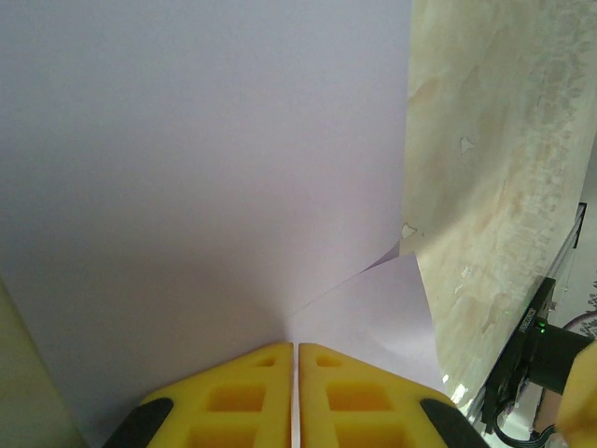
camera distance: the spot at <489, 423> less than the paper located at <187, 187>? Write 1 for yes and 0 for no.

0

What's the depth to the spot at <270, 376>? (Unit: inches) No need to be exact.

About 3 inches.

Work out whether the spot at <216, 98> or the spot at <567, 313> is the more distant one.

The spot at <567, 313>.

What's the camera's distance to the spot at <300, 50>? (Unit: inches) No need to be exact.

About 3 inches.

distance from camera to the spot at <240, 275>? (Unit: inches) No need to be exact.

About 3 inches.

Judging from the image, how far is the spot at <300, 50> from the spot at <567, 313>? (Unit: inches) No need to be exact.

About 30 inches.

